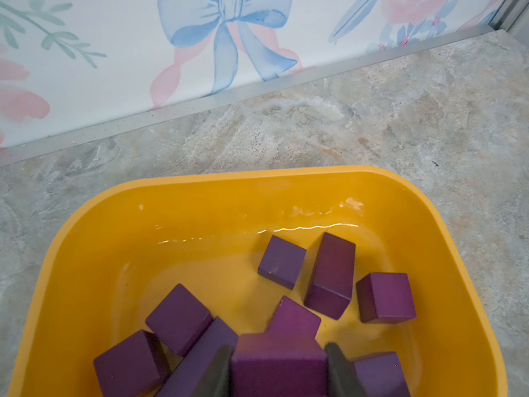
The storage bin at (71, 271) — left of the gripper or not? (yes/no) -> yes
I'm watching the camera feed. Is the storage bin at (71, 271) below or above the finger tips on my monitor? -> above
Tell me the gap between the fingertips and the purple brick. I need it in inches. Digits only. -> 0.8
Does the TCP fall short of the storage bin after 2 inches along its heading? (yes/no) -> yes
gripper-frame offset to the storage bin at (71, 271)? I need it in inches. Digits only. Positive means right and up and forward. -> -4.8, -0.8, 2.5
